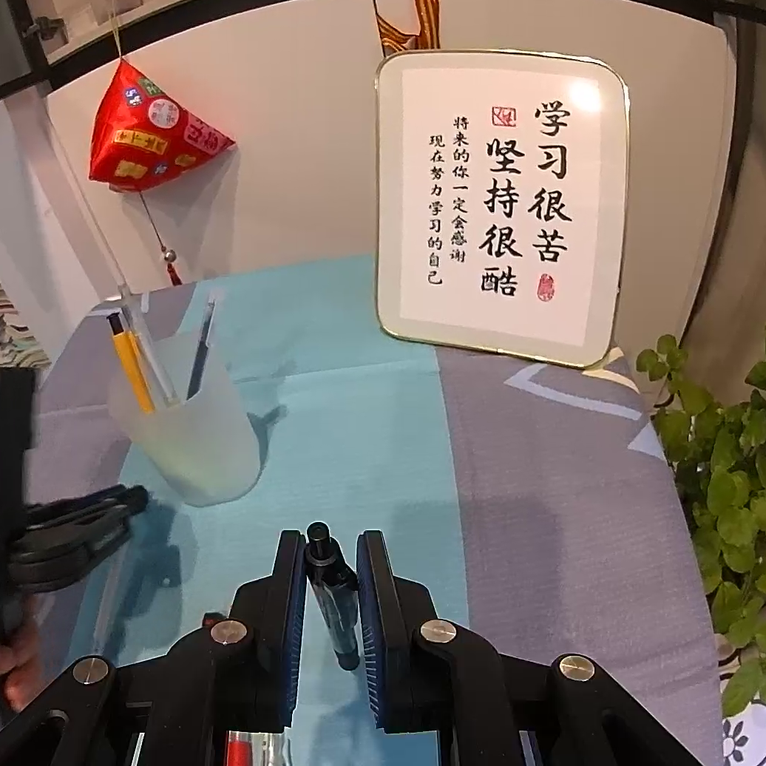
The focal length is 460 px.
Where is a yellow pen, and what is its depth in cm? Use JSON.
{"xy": [126, 347], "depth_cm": 25.8}
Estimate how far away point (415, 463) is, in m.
0.294
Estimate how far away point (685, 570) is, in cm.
20.2
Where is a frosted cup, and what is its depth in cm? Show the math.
Location: (205, 446)
Edge pixels: (148, 457), (237, 389)
Size in pixels = sqrt((237 - 148)^2 + (457 - 389)^2) = 112 px
Physical size: about 6.8 cm
Depth = focal length * physical size / size in pixels = 460 * 6.8 / 112 = 27.9 cm
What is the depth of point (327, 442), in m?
0.318
